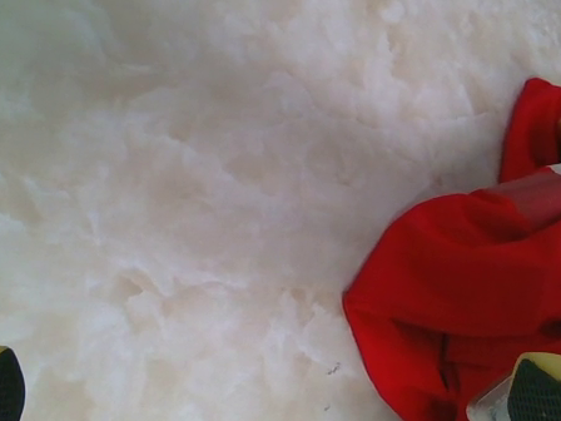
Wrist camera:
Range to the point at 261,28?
0.285 m.
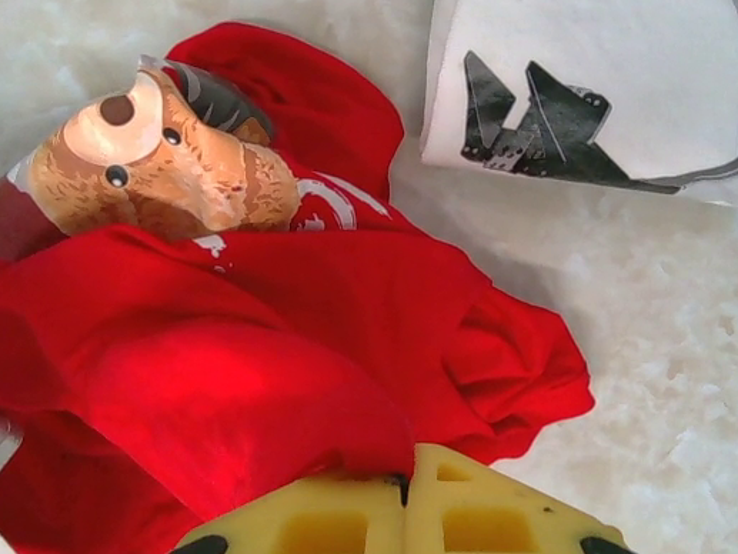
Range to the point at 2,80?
0.342 m.
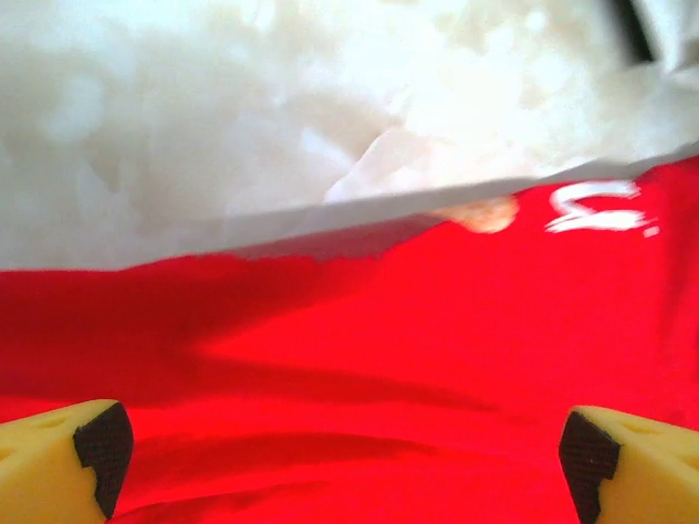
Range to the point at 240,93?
0.171 m.
